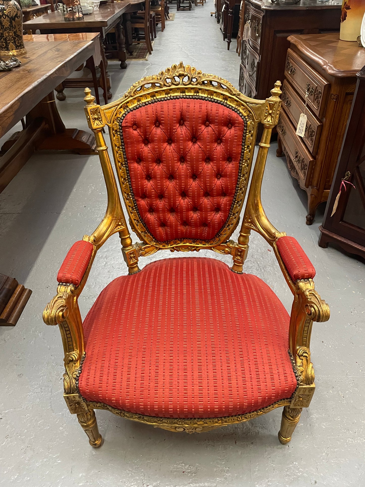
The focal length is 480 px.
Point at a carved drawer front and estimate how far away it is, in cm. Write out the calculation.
Position in the image: (295, 151)
Opposite edges: (281, 111), (309, 185)
Size in the image = √((309 − 281)² + (185 − 111)²) = 79 px
Physical size ≈ 42.6 cm
Distance from the camera = focal length × physical size ÷ size in the image = 480 × 42.6 ÷ 79 = 258.8 cm
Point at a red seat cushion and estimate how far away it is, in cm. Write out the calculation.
Position in the image: (187, 342)
Opposite edges: (87, 342), (287, 342)
Size in the image = 287 − 87 = 200 px
Physical size ≈ 53.9 cm
Distance from the camera = focal length × physical size ÷ size in the image = 480 × 53.9 ÷ 200 = 129.4 cm
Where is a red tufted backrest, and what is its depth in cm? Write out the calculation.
Position in the image: (183, 165)
Opposite edges: (181, 98), (186, 238)
Size in the image = √((186 − 181)² + (238 − 98)²) = 140 px
Physical size ≈ 42.5 cm
Distance from the camera = focal length × physical size ÷ size in the image = 480 × 42.5 ÷ 140 = 145.7 cm
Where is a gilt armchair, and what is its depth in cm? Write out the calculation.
Position in the image: (186, 302)
Opposite edges: (180, 63), (189, 431)
Size in the image = √((189 − 180)² + (431 − 63)²) = 368 px
Physical size ≈ 106.5 cm
Distance from the camera = focal length × physical size ÷ size in the image = 480 × 106.5 ÷ 368 = 138.9 cm
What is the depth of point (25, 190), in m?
2.90
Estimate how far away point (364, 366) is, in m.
1.72
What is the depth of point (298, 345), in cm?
125.9
